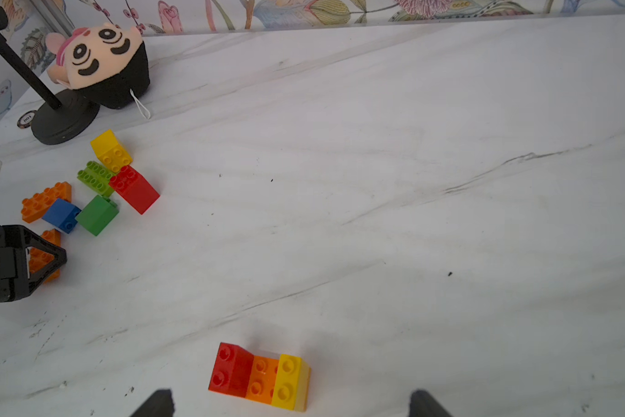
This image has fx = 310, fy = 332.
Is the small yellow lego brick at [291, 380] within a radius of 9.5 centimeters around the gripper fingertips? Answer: No
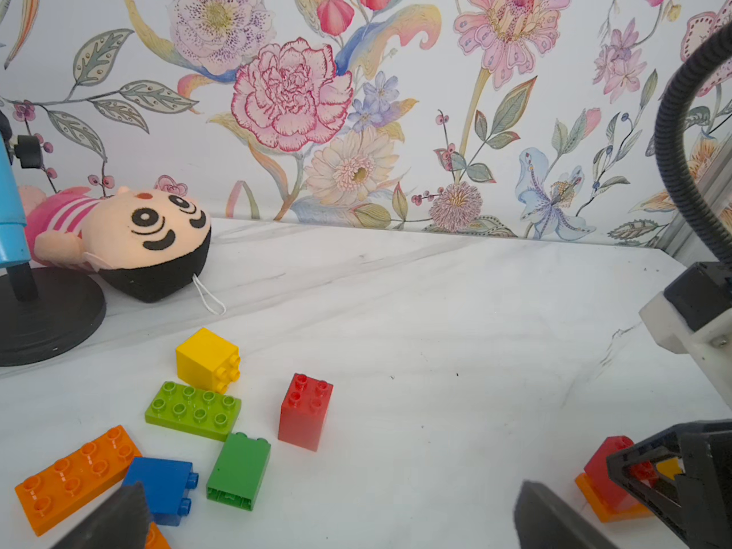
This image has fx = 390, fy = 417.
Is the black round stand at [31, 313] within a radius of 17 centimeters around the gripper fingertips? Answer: No
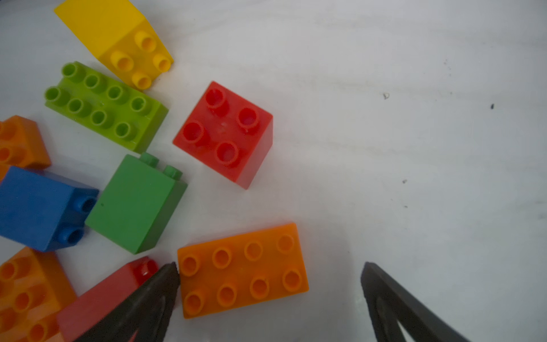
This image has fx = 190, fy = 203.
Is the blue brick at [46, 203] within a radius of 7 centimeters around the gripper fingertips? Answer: No
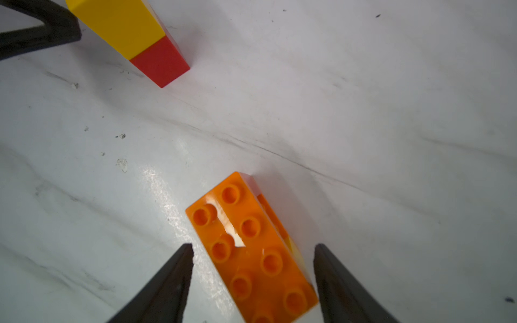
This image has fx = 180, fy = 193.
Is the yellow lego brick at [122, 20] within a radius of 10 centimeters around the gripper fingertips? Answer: No
